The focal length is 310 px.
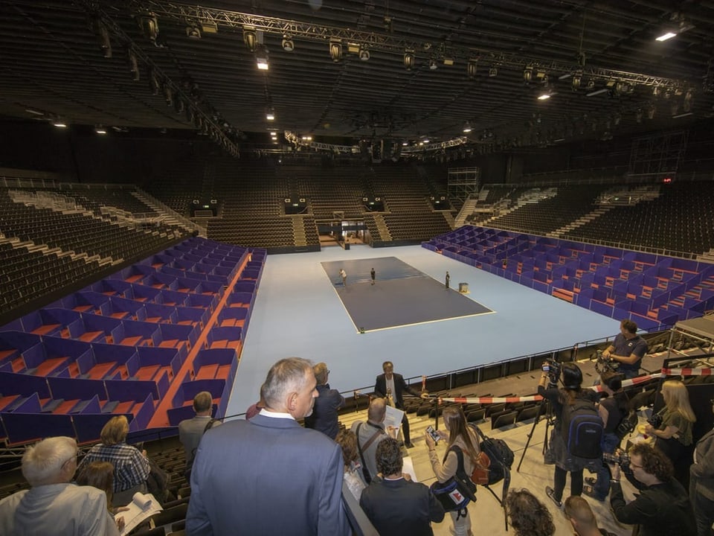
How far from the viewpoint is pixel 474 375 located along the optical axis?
21.4ft

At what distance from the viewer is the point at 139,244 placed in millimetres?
14180

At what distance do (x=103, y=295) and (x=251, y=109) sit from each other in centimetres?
860

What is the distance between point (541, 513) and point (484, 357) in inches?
263

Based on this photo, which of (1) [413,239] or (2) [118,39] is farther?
(1) [413,239]

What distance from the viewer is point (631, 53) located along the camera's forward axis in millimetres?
7777

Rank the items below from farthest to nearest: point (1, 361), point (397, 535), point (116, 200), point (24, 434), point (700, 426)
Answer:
point (116, 200), point (1, 361), point (24, 434), point (700, 426), point (397, 535)

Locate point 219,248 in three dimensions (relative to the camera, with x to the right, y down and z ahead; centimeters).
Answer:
(-804, -115, 1823)

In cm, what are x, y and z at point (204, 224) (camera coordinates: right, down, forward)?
(-1128, -323, 2309)

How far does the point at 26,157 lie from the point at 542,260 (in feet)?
90.6

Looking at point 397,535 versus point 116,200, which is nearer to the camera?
point 397,535

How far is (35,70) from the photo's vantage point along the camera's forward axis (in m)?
8.25

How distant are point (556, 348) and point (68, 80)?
1570cm

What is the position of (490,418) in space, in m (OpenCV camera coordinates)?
(2.24, 2.51, 5.22)

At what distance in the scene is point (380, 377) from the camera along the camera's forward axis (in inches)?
185

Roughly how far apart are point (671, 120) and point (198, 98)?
21314 millimetres

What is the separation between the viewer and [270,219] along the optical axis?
80.8 ft

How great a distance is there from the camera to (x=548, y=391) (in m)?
2.91

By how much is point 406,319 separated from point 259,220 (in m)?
17.5

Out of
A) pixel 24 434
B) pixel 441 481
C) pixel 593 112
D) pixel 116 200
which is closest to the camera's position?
pixel 441 481

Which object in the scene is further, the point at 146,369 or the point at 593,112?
the point at 593,112

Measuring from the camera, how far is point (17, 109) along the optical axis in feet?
40.9

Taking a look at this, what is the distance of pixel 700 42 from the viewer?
713cm
